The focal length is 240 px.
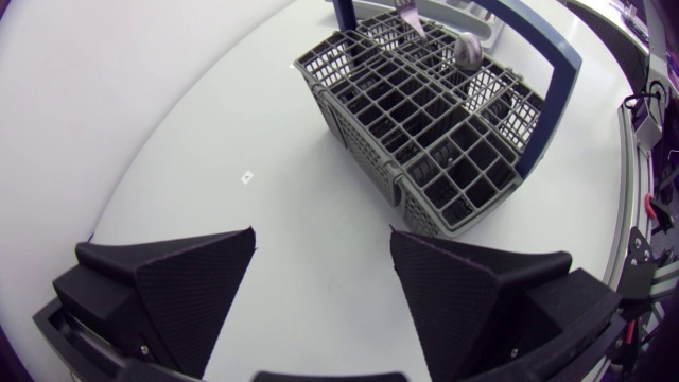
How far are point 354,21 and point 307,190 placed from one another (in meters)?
0.204

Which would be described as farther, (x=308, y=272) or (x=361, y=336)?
(x=308, y=272)

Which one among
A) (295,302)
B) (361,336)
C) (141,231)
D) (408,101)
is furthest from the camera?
(141,231)

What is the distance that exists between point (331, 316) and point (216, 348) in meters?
0.172

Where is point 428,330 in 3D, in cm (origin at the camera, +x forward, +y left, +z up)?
(6.1, -3.2, -5.1)

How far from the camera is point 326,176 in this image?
11.72 inches

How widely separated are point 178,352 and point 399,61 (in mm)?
230

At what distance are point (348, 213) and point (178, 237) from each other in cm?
27.6

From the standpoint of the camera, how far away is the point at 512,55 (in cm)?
29.9

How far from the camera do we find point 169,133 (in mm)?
459

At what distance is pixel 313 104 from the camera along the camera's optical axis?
359mm

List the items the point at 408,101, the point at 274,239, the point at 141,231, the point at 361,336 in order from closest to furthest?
1. the point at 408,101
2. the point at 361,336
3. the point at 274,239
4. the point at 141,231

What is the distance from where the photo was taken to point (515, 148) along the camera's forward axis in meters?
0.123

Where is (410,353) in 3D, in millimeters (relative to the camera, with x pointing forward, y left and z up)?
(183, -81, -183)

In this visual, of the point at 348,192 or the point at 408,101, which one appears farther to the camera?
the point at 348,192

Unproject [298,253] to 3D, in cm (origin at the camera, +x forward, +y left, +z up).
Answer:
(26.4, 3.5, -9.2)

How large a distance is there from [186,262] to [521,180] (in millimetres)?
171

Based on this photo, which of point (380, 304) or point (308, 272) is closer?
point (380, 304)

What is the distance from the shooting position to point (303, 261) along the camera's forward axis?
258 millimetres

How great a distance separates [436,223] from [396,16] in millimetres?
208

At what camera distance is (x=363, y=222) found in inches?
10.24

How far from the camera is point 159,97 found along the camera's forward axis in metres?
0.474

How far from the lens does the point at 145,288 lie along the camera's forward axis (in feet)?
0.122
